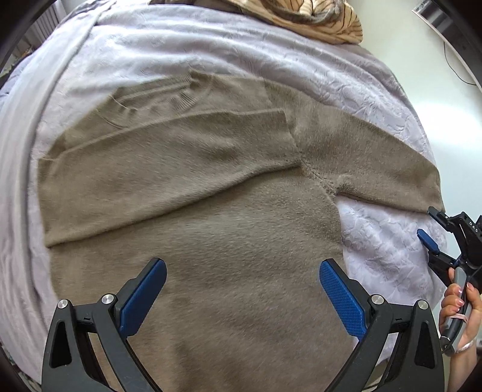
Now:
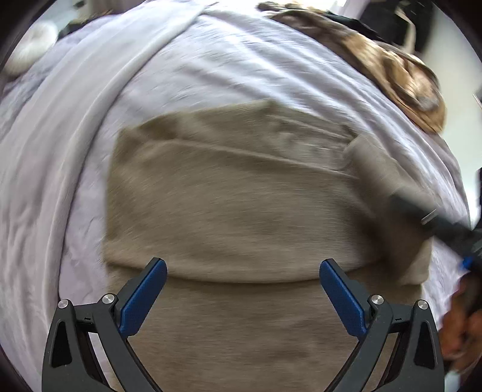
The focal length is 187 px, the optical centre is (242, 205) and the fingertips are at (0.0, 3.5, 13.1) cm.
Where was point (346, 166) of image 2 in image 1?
[186, 107]
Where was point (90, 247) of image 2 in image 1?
[40, 243]
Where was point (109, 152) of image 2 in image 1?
[36, 179]
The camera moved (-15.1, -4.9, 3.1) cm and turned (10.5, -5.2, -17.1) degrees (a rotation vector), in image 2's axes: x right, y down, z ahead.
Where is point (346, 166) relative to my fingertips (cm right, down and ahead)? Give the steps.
In image 1: (186, 107)
Lens distortion: too large to triangulate
Depth by eye ≈ 21.0 cm
Right of the camera ≈ 13.5 cm
Down from the camera ≈ -5.0 cm
Offset = (right, down, depth) - fingertips = (13.5, -5.0, 21.0) - (0.0, 3.5, 13.1) = (13.5, -8.5, 7.9) cm
Would closing now pinch that exact spot? no
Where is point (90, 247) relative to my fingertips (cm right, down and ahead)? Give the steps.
In image 1: (40, 243)
Lens distortion: too large to triangulate
Depth by eye ≈ 14.6 cm
Right of the camera ≈ -16.2 cm
Down from the camera ≈ 4.5 cm
Offset = (right, down, depth) - fingertips = (-16.2, 4.5, 14.6) - (0.0, 3.5, 13.1) = (-16.2, 1.0, 1.5) cm
Would closing now pinch that exact spot? no
